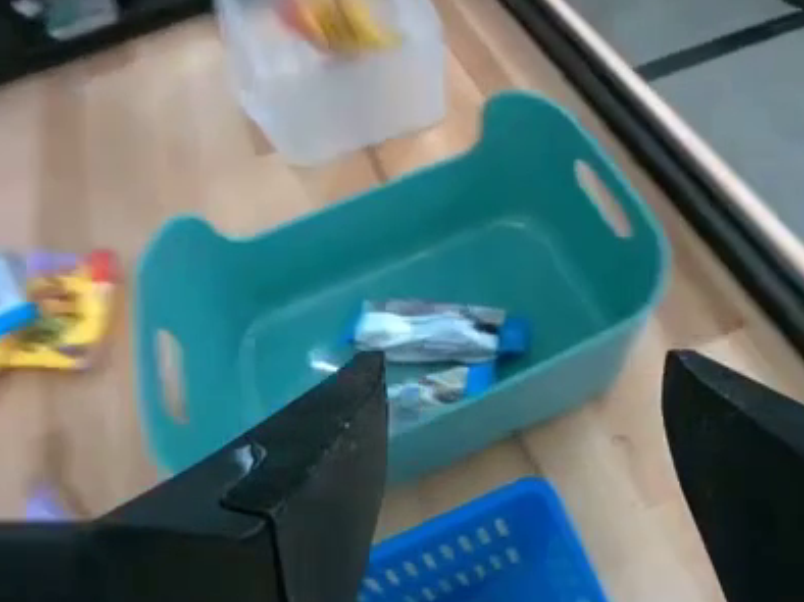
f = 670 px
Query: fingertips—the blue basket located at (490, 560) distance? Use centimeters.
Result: 16.7 cm
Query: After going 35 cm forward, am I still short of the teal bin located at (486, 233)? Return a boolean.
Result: false
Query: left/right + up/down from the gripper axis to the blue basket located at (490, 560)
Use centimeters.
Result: left 0.7 cm; down 13.3 cm
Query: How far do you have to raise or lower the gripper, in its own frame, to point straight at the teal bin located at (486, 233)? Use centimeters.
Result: down 5.0 cm
